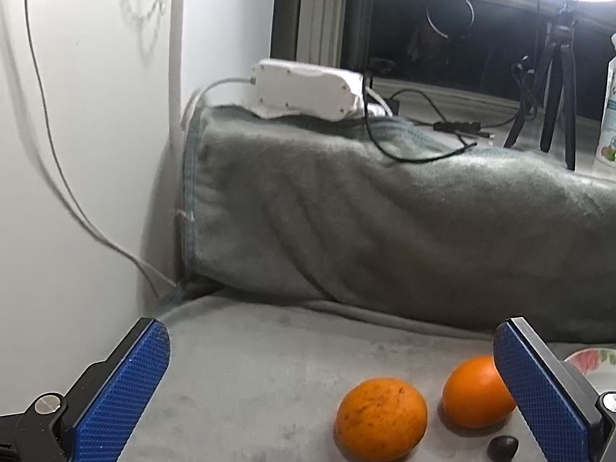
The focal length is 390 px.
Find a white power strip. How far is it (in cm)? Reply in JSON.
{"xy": [308, 90], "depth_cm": 40.4}
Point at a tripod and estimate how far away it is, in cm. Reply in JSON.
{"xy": [556, 72], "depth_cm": 42.6}
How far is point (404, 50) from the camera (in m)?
1.086
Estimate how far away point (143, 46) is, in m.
0.328
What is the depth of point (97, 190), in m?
0.304
